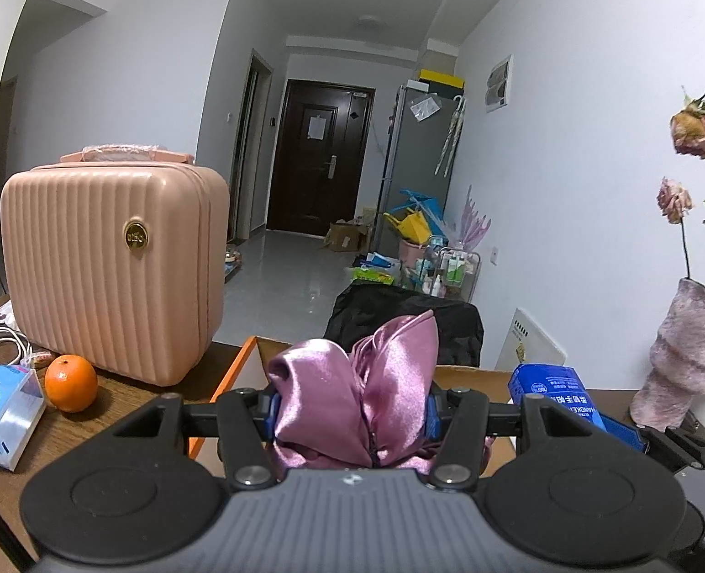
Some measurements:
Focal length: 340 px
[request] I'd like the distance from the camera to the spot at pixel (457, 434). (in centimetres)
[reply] 8
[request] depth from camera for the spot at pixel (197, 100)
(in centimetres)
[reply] 205
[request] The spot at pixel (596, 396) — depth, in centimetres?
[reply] 44
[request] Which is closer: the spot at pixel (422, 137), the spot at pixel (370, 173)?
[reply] spot at pixel (422, 137)
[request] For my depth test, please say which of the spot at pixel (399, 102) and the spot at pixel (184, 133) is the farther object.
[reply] spot at pixel (399, 102)
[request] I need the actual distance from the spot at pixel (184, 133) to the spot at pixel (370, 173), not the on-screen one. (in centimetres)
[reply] 271
